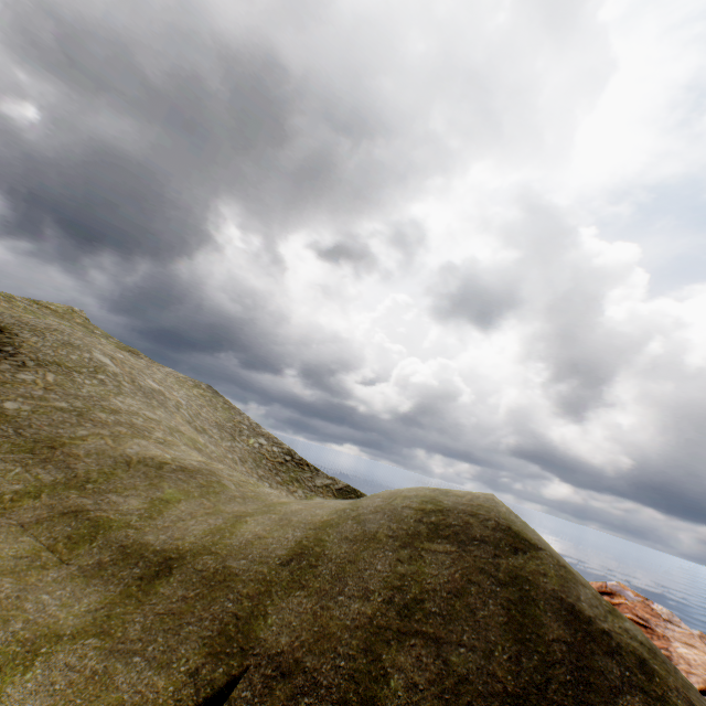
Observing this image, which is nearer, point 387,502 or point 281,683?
point 281,683

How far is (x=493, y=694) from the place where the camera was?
7250 millimetres

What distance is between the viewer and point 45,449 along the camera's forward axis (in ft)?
46.2

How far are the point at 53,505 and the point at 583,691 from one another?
1533 centimetres

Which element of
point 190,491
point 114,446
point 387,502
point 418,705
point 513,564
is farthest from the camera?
point 114,446

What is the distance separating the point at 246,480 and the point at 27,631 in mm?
11112

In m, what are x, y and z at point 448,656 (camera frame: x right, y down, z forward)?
(2.12, 6.74, 7.83)

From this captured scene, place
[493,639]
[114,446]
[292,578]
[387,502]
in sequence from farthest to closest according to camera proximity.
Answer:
1. [114,446]
2. [387,502]
3. [292,578]
4. [493,639]

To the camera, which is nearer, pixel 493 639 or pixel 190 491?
pixel 493 639

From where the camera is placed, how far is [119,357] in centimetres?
3038

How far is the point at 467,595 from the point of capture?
366 inches

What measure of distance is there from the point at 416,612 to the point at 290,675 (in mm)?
3229

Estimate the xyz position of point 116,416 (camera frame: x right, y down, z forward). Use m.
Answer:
(-13.19, 3.53, 19.67)

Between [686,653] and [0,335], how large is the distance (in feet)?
136

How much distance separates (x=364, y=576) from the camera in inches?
383

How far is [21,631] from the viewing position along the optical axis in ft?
23.5

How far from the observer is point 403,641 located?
8070 millimetres

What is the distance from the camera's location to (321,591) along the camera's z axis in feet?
30.2

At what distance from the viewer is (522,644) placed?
325 inches

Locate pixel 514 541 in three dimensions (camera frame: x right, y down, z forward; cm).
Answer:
(523, 609, 1143)

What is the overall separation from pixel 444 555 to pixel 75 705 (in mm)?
8757

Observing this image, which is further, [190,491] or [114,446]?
[114,446]

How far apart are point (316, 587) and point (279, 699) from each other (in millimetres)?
2597
